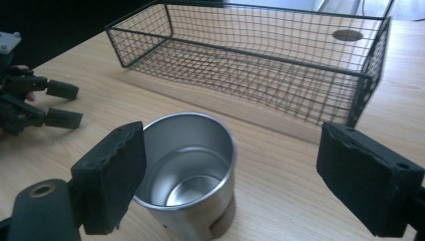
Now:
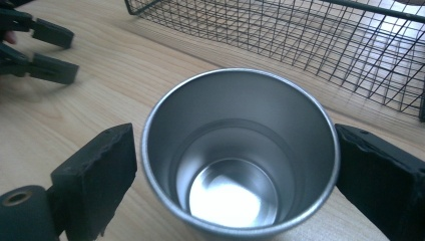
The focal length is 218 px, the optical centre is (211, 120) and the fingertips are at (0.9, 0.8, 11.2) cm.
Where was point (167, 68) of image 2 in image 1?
[152, 109]
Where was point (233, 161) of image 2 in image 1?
[198, 177]
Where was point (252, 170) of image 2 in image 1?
[212, 183]
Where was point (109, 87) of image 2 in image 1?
[106, 128]
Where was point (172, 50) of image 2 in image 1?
[156, 94]
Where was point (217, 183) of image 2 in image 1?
[187, 195]
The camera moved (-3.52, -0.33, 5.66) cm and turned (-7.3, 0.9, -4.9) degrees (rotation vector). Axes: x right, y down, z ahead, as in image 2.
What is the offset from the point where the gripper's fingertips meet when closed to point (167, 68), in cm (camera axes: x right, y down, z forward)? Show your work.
In image 1: (152, 109)
Lens distortion: small
Without the rotation = (152, 109) rotated by (7.3, -0.9, 4.9) degrees = (150, 75)
Parallax in x = 150 - 167 = -17 px
Pixels from centre = 150 - 211 = -61 px
Depth = (focal length × move right - pixels from centre × move ahead) / parallax = (218 × (-3.52) - (-61) × 5.66) / (-17) = (-767.36 - (-345.26)) / (-17) = -422.1 / (-17) = 24.8 cm
Right of the camera = (x - centre x) × depth / focal length = (167 - 211) × 24.8 / 218 = -5.0 cm
Down from the camera = (y - centre y) × depth / focal length = (68 - 120) × 24.8 / 218 = -5.9 cm
Offset = (right, down, depth) - fingertips = (-5.0, -5.9, 24.8) - (0.9, 0.8, 11.2) = (-5.9, -6.7, 13.6) cm
Would closing now pinch that exact spot? no
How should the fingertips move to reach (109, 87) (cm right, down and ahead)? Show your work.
In image 1: (106, 128)
Lens distortion: small
Without the rotation = (106, 128) rotated by (7.3, -0.9, 4.9) degrees = (102, 91)
Parallax in x = 102 - 109 = -7 px, too small to triangulate
Depth by eye ≈ 23.5 cm
Right of the camera = (x - centre x) × depth / focal length = (109 - 211) × 23.5 / 218 = -11.0 cm
Down from the camera = (y - centre y) × depth / focal length = (87 - 120) × 23.5 / 218 = -3.6 cm
Offset = (right, down, depth) - fingertips = (-11.0, -3.6, 23.5) - (0.9, 0.8, 11.2) = (-11.9, -4.4, 12.3) cm
Would closing now pinch that exact spot? no
